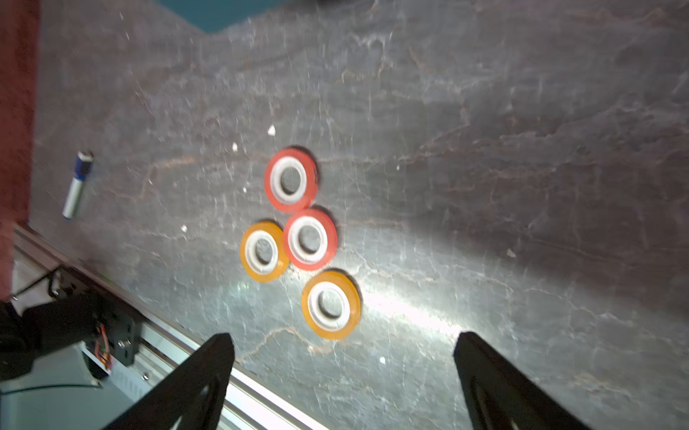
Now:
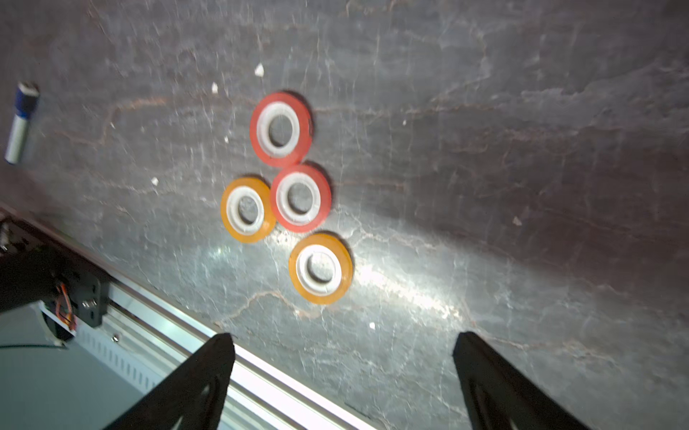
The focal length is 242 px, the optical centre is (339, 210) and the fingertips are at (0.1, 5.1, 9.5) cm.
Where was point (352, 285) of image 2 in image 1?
[361, 320]
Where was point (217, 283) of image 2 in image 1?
[237, 321]
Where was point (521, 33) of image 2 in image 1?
[492, 87]
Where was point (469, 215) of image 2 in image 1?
[465, 249]
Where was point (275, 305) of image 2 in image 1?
[290, 341]
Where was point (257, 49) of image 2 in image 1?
[269, 113]
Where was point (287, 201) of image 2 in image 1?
[298, 242]
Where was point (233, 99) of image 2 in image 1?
[250, 155]
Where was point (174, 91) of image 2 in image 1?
[201, 151]
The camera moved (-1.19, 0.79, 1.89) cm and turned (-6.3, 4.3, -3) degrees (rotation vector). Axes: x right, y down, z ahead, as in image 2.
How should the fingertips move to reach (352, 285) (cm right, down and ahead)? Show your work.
Same point in image 1: (361, 320)
Lens distortion: small
Corrected for the turn = (361, 320) rotated by (6.3, -4.3, 3) degrees = (337, 290)
Parallax in x = 337 - 352 = -15 px
Pixels from centre = 337 - 339 = -2 px
Depth = (focal length · move right - pixels from centre · move ahead) / parallax = (242 · (-1.19) - (-2) · 1.89) / (-15) = (-287.98 - (-3.78)) / (-15) = -284.2 / (-15) = 18.9 cm
Right of the camera ≈ 1.0 cm
Down from the camera ≈ 5.5 cm
Offset = (right, down, depth) - fingertips = (1.0, 5.5, 18.9) - (0.1, 5.1, 9.5) = (0.9, 0.4, 9.4) cm
If I closed now, would that point be between the fingertips? no
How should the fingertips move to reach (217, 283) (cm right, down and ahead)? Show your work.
Same point in image 1: (237, 321)
Lens distortion: small
Corrected for the turn = (237, 321) rotated by (6.3, -4.3, 3) degrees = (215, 288)
Parallax in y = 288 - 283 = 5 px, too small to triangulate
Estimated depth ≈ 24.3 cm
Right of the camera ≈ -12.3 cm
Down from the camera ≈ 6.9 cm
Offset = (right, down, depth) - fingertips = (-12.3, 6.9, 24.3) - (0.1, 5.1, 9.5) = (-12.4, 1.8, 14.8) cm
If I closed now, would that point be between the fingertips? no
